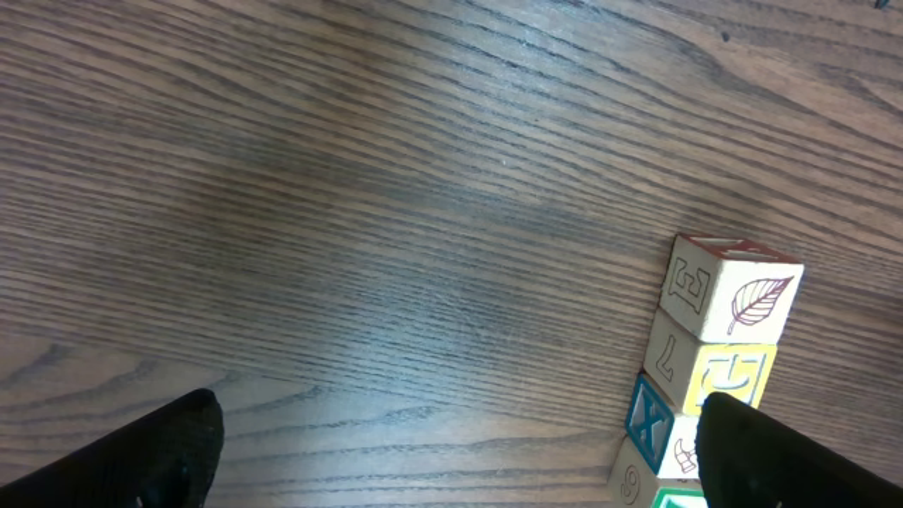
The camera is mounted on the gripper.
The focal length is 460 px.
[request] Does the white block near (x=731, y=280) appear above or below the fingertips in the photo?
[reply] The white block near (x=731, y=280) appears above the fingertips in the photo.
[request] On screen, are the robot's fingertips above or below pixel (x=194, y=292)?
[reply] The robot's fingertips appear below pixel (x=194, y=292) in the image.
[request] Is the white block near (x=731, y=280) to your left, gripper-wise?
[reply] no
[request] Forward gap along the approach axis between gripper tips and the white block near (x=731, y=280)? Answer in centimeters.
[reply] 6.1 cm or so.
